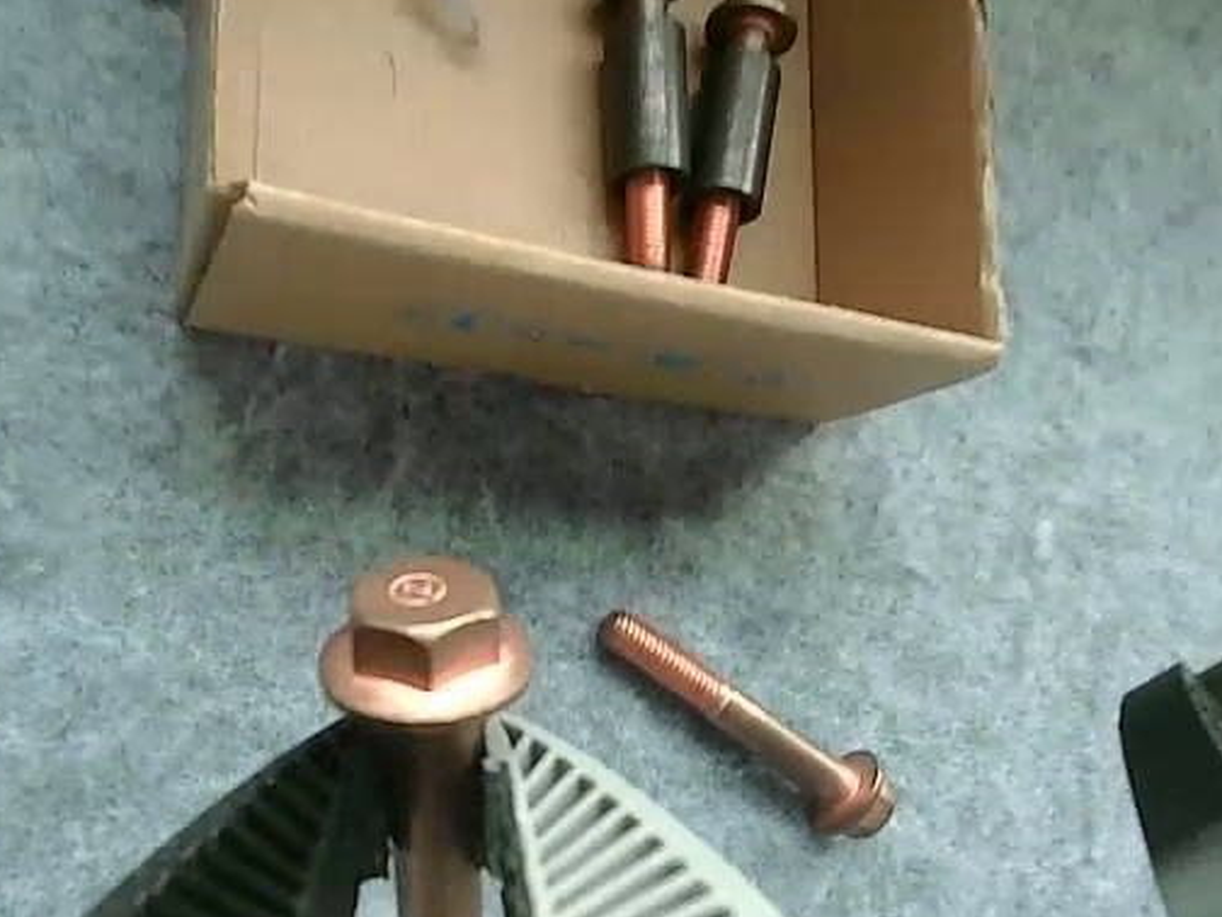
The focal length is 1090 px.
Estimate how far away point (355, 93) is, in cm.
22.4
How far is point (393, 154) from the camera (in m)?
0.225
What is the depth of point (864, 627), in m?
0.259
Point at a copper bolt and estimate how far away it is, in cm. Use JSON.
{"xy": [849, 794], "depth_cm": 23.7}
